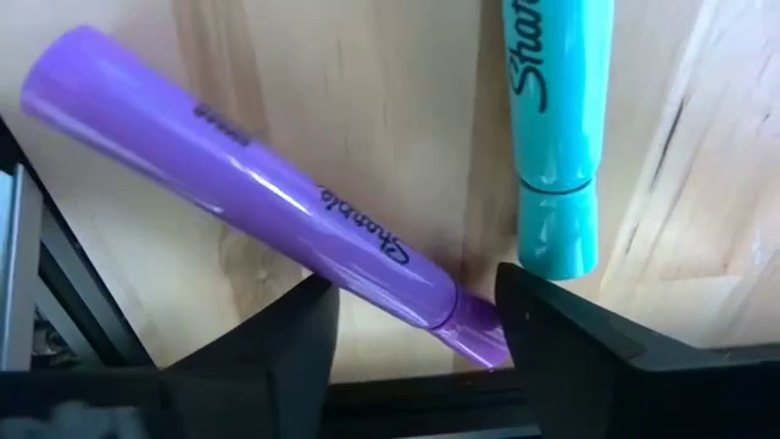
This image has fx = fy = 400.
If a wiper moved leftward across the whole photo, which would it pass later, the purple marker seen at (106, 101) or the turquoise marker seen at (556, 29)?
1. the purple marker
2. the turquoise marker
1.
Suppose two grippers wait at opposite side edges of the image. Which one, right or left, has the shorter reach to the turquoise marker seen at (556, 29)?
1. right
2. left
1.
